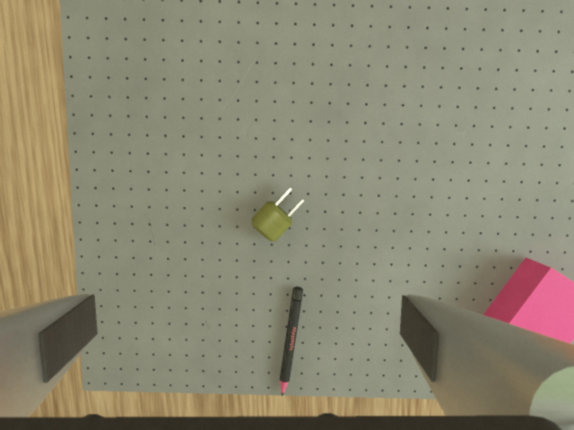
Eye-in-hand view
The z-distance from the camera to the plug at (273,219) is 0.278 metres.
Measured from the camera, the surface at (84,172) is 0.291 metres away.
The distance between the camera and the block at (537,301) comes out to 0.276 metres.
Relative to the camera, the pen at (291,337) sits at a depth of 0.302 metres.
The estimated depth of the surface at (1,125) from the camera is 0.287 metres.
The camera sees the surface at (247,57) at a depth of 0.278 metres.
